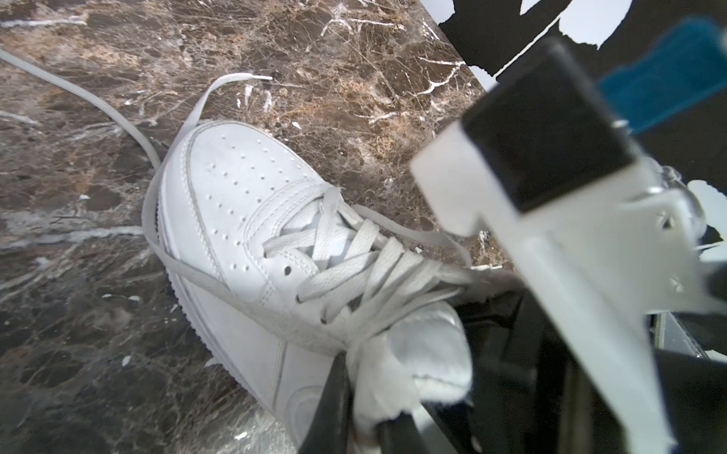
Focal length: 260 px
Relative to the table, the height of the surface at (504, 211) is 148 mm.
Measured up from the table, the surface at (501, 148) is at 155 mm.
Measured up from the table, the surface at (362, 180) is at 0 mm.
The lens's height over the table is 185 mm.
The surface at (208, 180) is 48 mm above the table.
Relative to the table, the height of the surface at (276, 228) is 60 mm.
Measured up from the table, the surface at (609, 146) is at 169 mm.
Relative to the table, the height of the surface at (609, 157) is 169 mm.
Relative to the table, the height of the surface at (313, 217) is 63 mm.
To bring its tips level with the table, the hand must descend 87 mm.
